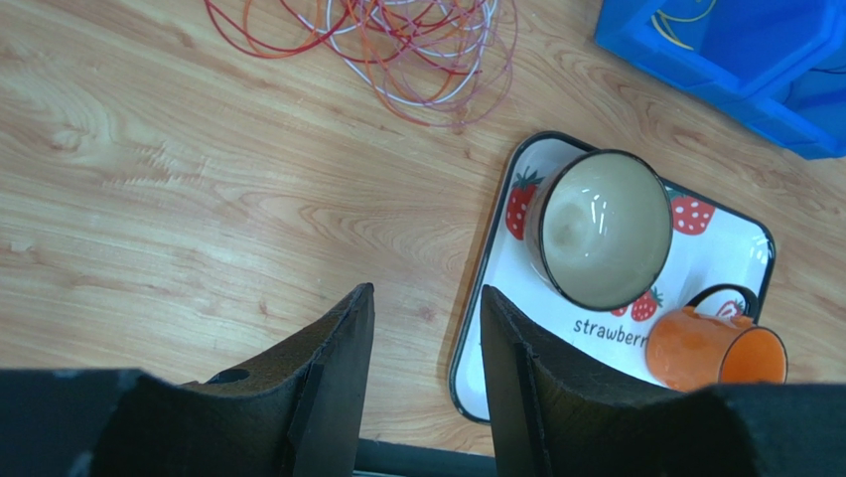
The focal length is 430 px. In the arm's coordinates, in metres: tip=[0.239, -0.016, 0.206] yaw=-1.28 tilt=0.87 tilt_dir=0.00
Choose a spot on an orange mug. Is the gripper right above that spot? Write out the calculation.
Orange mug: at (706, 350)
Spot straight below the gripper: (345, 249)
Offset right in the image ≈ 0.313 m
Offset up in the image ≈ -0.089 m
Image right, in the arm's axes = (cos(yaw), sin(yaw)) = (cos(-1.28), sin(-1.28)) = (0.287, -0.958)
Image up, in the arm's axes = (-sin(yaw), cos(yaw)) = (0.958, 0.287)
Move = offset right × image right + offset up × image up = 0.313 × (0.287, -0.958) + (-0.089) × (0.958, 0.287) = (0.005, -0.325) m
Goal = tip + move = (0.239, -0.016) + (0.005, -0.325) = (0.244, -0.341) m
Distance to move = √(0.005² + (-0.325)²) = 0.325 m
Lined up (within 0.02 m)? 0.325 ≥ 0.02, so no
